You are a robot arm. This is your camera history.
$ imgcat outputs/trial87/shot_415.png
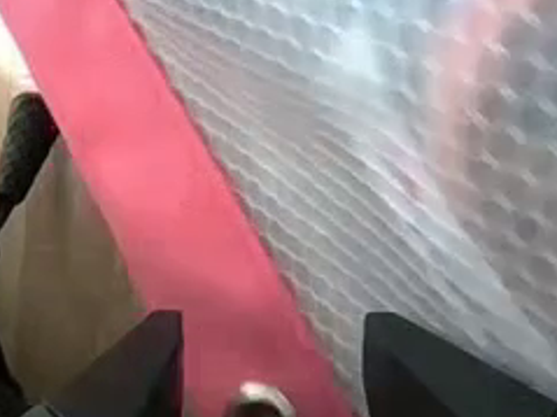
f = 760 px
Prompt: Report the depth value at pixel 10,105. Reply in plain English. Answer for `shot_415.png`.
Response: Pixel 10,105 has a depth from the camera of 0.18 metres.

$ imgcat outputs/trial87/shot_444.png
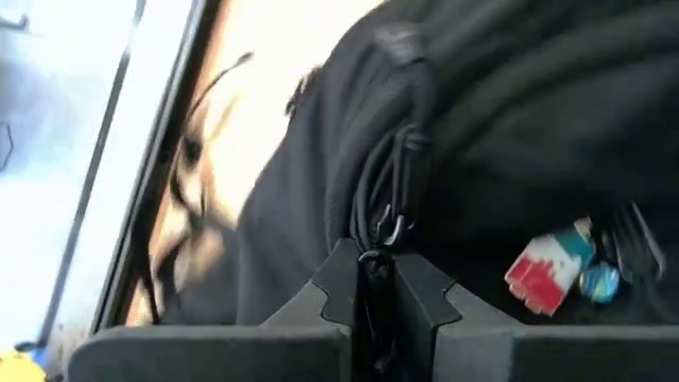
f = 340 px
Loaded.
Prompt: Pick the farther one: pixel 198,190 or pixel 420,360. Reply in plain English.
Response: Ranking pixel 198,190 and pixel 420,360 by depth, the farther comes out as pixel 198,190.

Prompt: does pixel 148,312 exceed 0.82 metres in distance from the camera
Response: Nope

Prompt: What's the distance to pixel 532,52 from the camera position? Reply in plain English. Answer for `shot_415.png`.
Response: The distance from the camera to pixel 532,52 comes out to 0.10 metres.

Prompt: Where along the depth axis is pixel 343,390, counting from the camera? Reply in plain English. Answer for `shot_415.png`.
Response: The z-distance from the camera to pixel 343,390 is 0.11 metres.

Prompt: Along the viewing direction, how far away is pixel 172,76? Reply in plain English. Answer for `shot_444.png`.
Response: Seen from the camera, pixel 172,76 lies at a depth of 0.32 metres.

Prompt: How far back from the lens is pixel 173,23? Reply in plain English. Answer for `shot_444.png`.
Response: Pixel 173,23 appears at a camera distance of 0.34 metres.

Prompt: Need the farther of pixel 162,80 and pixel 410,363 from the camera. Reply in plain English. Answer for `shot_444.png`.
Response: Measured from the camera, the farther of pixel 162,80 and pixel 410,363 is pixel 162,80.

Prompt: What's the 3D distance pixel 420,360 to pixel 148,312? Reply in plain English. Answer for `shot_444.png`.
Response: The estimated distance from pixel 148,312 to pixel 420,360 is 0.35 metres.

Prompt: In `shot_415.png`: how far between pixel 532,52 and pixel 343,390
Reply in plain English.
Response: The direct distance between pixel 532,52 and pixel 343,390 works out to 0.05 metres.

